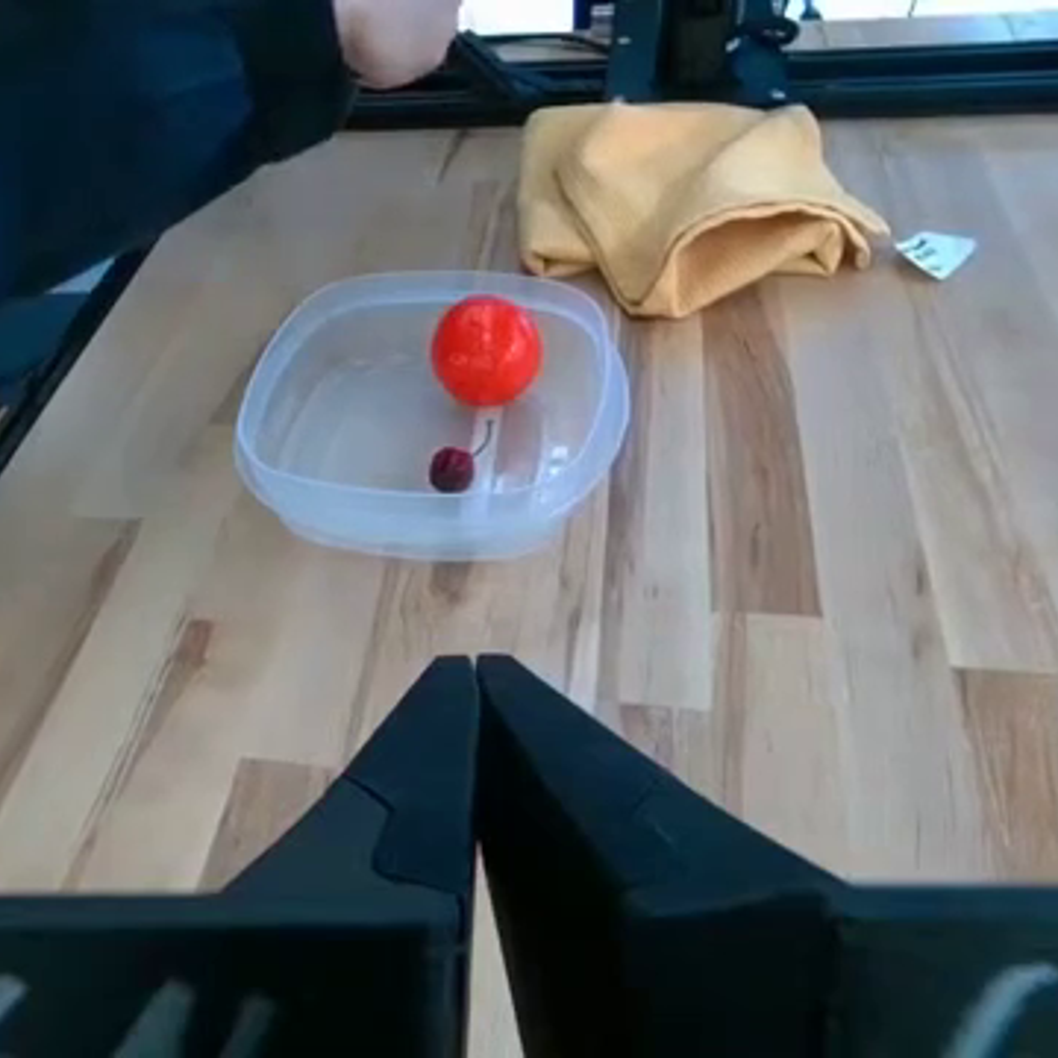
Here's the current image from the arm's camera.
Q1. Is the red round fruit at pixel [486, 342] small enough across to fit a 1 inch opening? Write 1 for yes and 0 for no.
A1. 0

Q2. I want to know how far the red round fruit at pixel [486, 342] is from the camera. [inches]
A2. 18.0 inches.

